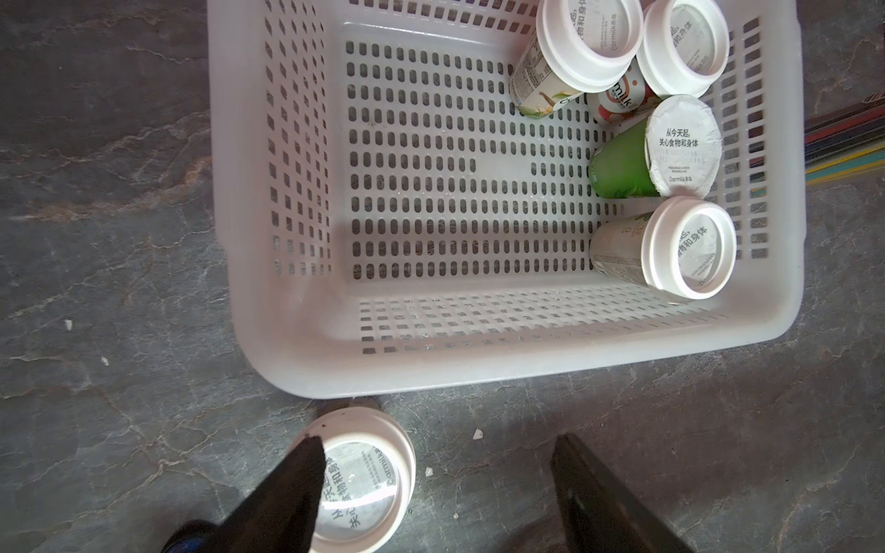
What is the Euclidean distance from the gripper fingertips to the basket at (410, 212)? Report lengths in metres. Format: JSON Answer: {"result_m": 0.178}
